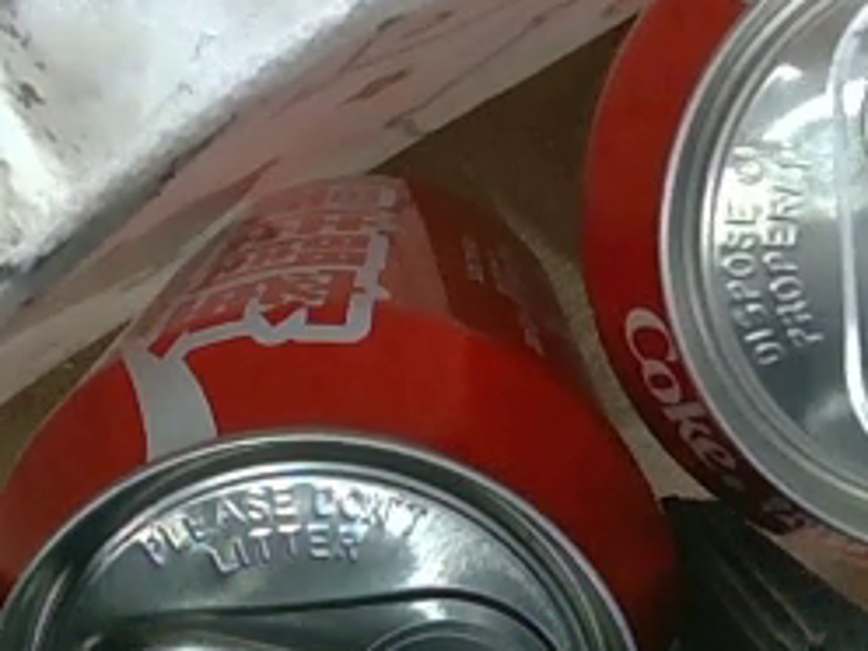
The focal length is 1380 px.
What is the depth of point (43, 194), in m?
0.23
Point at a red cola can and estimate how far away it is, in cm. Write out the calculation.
Position in the image: (323, 565)
Endpoints: (2, 613), (671, 601)
Span in the image = √((671 − 2)² + (613 − 601)²) = 669 px
Physical span ≈ 5.5 cm
Distance from the camera = focal length × physical span / span in the image = 1380 × 5.5 / 669 = 11.3 cm
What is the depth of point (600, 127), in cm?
11.9
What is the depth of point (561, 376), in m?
0.12
